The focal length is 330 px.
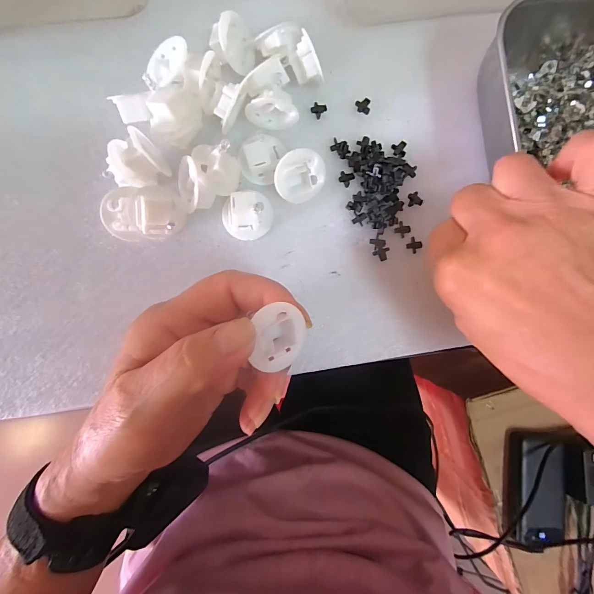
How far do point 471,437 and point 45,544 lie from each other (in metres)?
0.532

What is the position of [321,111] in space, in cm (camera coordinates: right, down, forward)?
(1.7, -12.5, 22.0)

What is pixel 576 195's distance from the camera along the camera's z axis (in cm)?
14.0

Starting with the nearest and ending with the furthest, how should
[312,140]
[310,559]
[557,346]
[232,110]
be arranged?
[557,346], [232,110], [312,140], [310,559]

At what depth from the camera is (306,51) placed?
7.70 inches

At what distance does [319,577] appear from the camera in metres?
0.227

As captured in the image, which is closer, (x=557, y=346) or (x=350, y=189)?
(x=557, y=346)

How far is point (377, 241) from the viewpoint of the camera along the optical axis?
218 mm

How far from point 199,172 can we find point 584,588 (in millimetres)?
754

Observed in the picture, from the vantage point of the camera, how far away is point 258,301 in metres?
0.159

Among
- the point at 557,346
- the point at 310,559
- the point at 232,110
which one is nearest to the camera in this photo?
the point at 557,346

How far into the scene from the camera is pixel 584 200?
0.138 metres

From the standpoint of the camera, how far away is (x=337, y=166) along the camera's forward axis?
0.722ft

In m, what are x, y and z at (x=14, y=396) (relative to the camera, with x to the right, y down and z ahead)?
(-0.174, 0.062, 0.203)

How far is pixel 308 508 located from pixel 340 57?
1.131 ft

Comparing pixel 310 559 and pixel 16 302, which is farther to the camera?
pixel 310 559

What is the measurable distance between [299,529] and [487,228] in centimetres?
26.1

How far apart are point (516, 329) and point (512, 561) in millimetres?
582

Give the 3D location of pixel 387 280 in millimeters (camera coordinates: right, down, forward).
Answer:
(61, -11, 221)

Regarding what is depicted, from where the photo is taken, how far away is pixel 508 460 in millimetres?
503

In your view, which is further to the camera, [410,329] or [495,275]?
[410,329]

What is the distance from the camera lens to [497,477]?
0.504m
